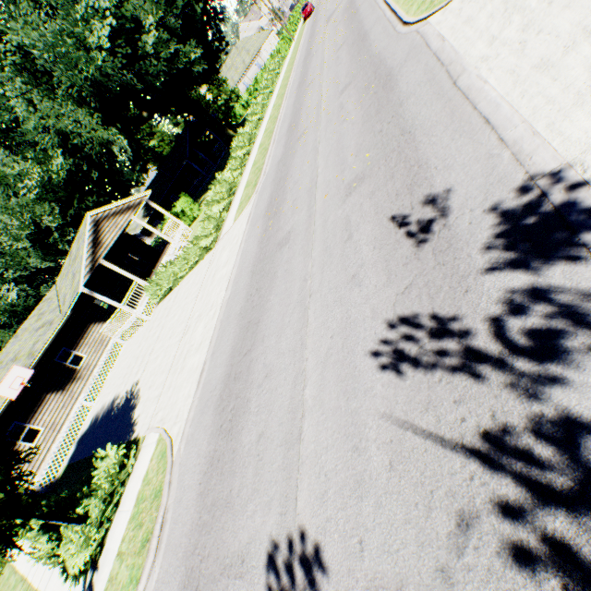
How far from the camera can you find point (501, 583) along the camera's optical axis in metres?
2.46

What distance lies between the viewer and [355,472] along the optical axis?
3.88 m

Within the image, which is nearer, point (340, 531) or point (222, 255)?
point (340, 531)

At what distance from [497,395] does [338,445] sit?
2207 millimetres

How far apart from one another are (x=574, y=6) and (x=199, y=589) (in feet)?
38.2

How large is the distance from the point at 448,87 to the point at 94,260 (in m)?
21.6

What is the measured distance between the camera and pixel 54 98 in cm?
2420

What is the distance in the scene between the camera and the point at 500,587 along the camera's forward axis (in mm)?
2447

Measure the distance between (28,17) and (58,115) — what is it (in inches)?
248

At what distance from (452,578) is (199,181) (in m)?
44.7

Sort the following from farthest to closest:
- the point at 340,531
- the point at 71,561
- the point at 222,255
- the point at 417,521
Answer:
the point at 222,255 → the point at 71,561 → the point at 340,531 → the point at 417,521

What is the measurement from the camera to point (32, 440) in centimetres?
2484

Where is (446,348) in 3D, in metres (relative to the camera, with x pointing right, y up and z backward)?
(1.93, -0.68, -3.79)

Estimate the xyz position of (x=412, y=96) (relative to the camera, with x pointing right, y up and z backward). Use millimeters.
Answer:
(3108, 5295, -7863)

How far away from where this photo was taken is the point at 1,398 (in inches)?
677

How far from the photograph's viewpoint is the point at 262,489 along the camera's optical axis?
4961 millimetres

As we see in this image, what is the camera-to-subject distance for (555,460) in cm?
256

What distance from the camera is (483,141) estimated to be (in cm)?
508

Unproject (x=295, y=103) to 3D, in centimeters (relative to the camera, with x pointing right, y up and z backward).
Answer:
(3, 1297, -2000)

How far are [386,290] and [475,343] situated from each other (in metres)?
1.77

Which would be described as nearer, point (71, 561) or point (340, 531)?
point (340, 531)

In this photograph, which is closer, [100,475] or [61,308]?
[100,475]

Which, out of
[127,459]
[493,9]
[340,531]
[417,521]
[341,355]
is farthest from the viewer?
[127,459]
